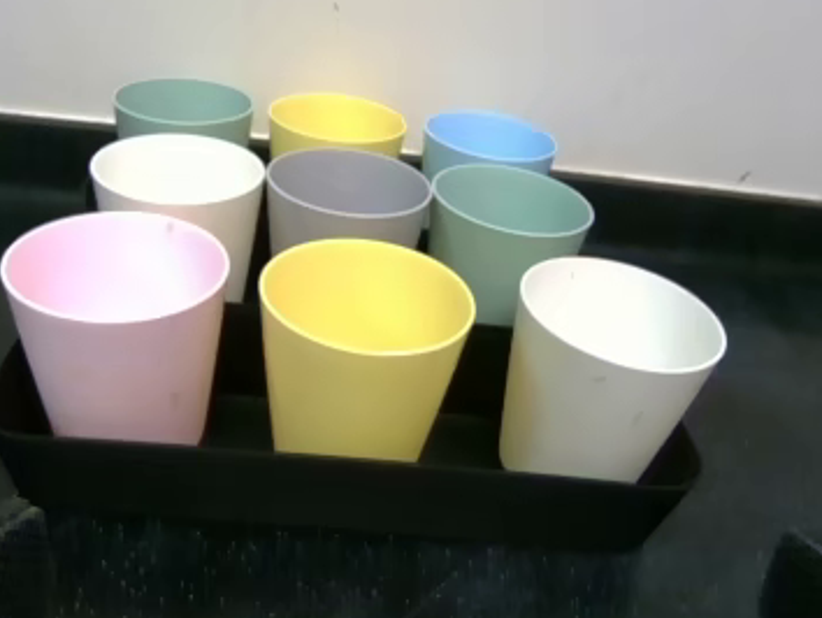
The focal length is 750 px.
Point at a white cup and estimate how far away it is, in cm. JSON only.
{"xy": [609, 370], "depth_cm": 25.8}
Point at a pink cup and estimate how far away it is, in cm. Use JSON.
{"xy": [117, 328], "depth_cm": 23.4}
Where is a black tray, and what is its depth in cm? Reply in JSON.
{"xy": [335, 498], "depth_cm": 27.7}
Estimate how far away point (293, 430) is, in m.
0.277
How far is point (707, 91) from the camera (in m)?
0.529
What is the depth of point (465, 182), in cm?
38.8
